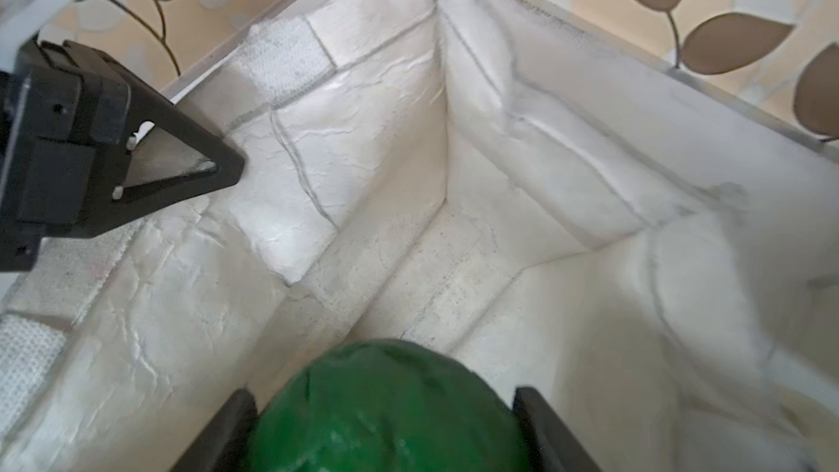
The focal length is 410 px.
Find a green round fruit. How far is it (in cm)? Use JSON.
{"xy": [385, 460], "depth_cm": 6.6}
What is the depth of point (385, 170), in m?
0.281
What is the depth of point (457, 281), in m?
0.391
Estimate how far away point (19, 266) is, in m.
0.138
